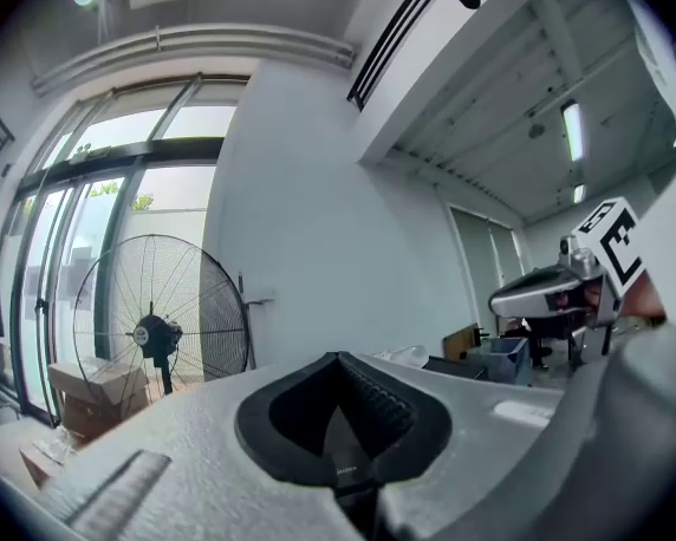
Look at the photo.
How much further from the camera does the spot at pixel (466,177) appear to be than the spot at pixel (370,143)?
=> about 2.7 feet
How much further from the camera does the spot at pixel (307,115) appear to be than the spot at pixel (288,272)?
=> about 1.4 feet
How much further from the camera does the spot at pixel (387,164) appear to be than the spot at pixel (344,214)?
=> about 1.1 feet
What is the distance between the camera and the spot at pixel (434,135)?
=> about 4.9 feet
